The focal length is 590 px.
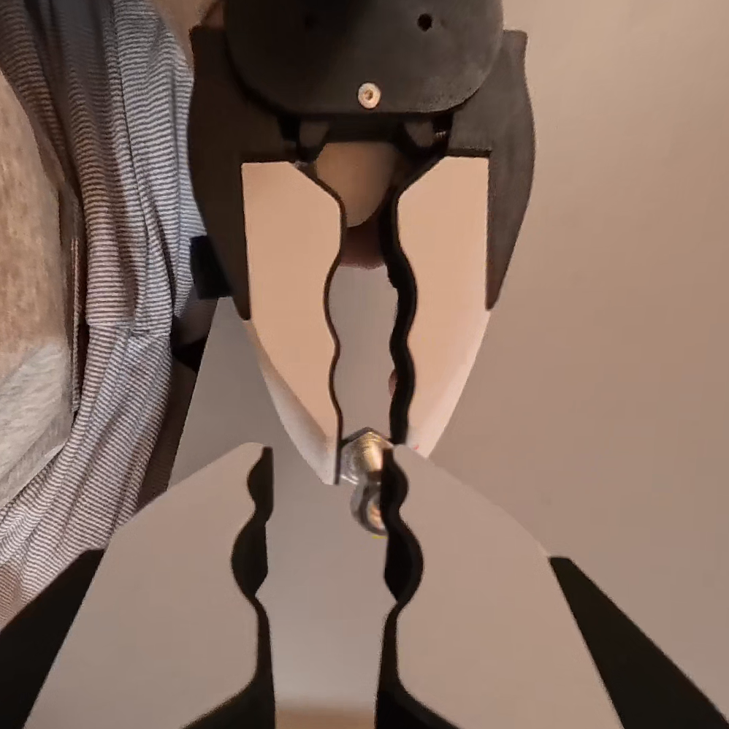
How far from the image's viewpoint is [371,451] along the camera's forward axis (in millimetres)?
174

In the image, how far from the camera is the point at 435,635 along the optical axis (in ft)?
0.25

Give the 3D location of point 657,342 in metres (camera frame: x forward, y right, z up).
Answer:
(0.339, 0.157, 0.006)

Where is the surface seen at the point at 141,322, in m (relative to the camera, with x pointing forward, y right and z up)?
(0.378, -0.144, 0.022)

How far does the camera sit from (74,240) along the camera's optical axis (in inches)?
12.62

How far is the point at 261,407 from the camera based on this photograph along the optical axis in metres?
0.30

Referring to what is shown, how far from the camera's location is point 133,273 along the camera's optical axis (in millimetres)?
367

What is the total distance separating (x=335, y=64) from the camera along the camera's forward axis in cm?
17.1

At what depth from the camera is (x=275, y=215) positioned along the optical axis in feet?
0.56

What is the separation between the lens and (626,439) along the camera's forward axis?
1.109 ft

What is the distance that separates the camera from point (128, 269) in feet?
1.19
